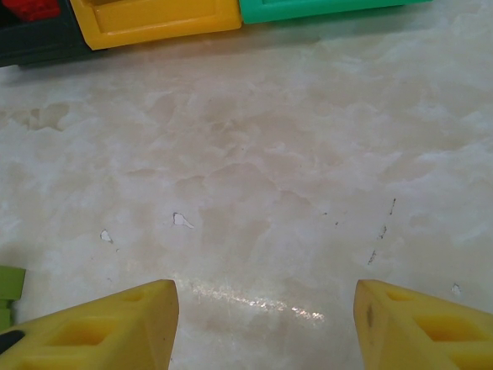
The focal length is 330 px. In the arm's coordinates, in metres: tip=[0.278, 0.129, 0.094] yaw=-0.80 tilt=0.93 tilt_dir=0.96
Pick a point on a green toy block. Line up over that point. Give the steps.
Green toy block: pixel (8, 277)
Where the gripper would land: (306, 312)
Error right in the picture ≈ -0.182 m
Error up in the picture ≈ 0.022 m
Picture right, in the arm's axes = (cos(yaw), sin(yaw)) = (cos(-0.80), sin(-0.80)) = (0.697, -0.717)
Picture up, in the arm's axes = (-sin(yaw), cos(yaw)) = (0.717, 0.697)
Move = error right * picture right + error up * picture up = -0.182 * (0.697, -0.717) + 0.022 * (0.717, 0.697) = (-0.111, 0.146) m
Target = tip + move = (0.278, 0.129) + (-0.111, 0.146) = (0.167, 0.275) m
Distance to move = sqrt((-0.111)^2 + 0.146^2) = 0.183 m
Lined up already (within 0.02 m)? 0.183 >= 0.02, so no
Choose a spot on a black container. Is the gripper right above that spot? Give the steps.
Black container: pixel (54, 38)
Where the gripper would land: (306, 312)
Error right in the picture ≈ -0.174 m
Error up in the picture ≈ 0.193 m
Picture right, in the arm's axes = (cos(yaw), sin(yaw)) = (cos(-0.80), sin(-0.80)) = (0.697, -0.717)
Picture up, in the arm's axes = (-sin(yaw), cos(yaw)) = (0.717, 0.697)
Move = error right * picture right + error up * picture up = -0.174 * (0.697, -0.717) + 0.193 * (0.717, 0.697) = (0.017, 0.259) m
Target = tip + move = (0.278, 0.129) + (0.017, 0.259) = (0.295, 0.388) m
Distance to move = sqrt(0.017^2 + 0.259^2) = 0.260 m
Lined up (within 0.02 m)? 0.260 >= 0.02, so no
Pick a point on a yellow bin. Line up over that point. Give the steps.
Yellow bin: pixel (115, 17)
Where the gripper would land: (306, 312)
Error right in the picture ≈ -0.116 m
Error up in the picture ≈ 0.191 m
Picture right, in the arm's axes = (cos(yaw), sin(yaw)) = (cos(-0.80), sin(-0.80)) = (0.697, -0.717)
Picture up, in the arm's axes = (-sin(yaw), cos(yaw)) = (0.717, 0.697)
Move = error right * picture right + error up * picture up = -0.116 * (0.697, -0.717) + 0.191 * (0.717, 0.697) = (0.056, 0.216) m
Target = tip + move = (0.278, 0.129) + (0.056, 0.216) = (0.334, 0.345) m
Distance to move = sqrt(0.056^2 + 0.216^2) = 0.223 m
Lined up already (within 0.02 m)? 0.223 >= 0.02, so no
